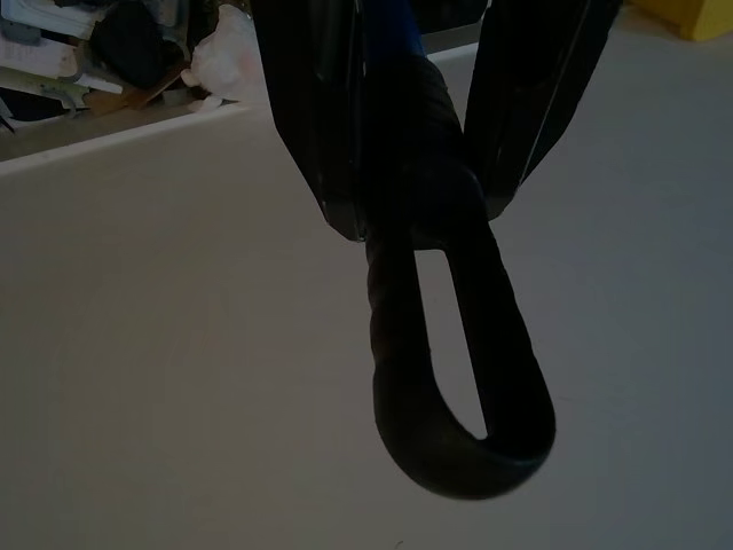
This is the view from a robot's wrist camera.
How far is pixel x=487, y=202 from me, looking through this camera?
Approximately 85mm
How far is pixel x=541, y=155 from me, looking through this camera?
Approximately 79mm
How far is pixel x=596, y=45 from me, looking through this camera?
Approximately 63mm
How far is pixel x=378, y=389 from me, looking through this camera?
Approximately 68mm
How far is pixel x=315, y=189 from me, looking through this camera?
Approximately 82mm
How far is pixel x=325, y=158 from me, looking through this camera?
Approximately 75mm
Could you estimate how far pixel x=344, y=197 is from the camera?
Approximately 82mm
